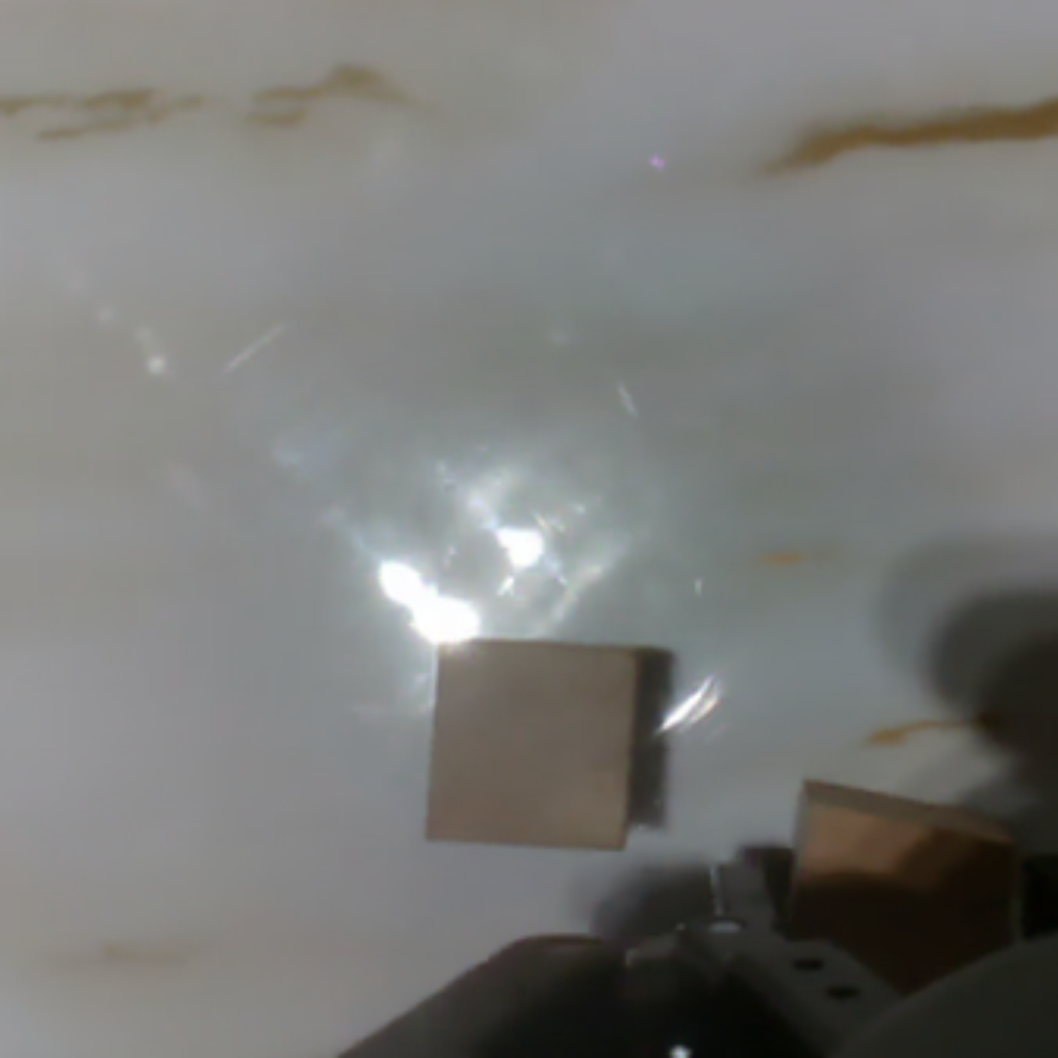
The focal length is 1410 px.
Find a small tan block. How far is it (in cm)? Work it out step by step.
Pixel: (536, 699)
Opposite edges: (526, 843), (540, 643)
Span in pixels = √((540 - 526)² + (843 - 643)²) = 200 px
True span ≈ 2.9 cm
Distance = focal length × true span / span in pixels = 1410 × 2.9 / 200 = 20.4 cm
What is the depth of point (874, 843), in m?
0.185
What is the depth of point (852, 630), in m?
0.231
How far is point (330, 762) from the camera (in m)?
0.234
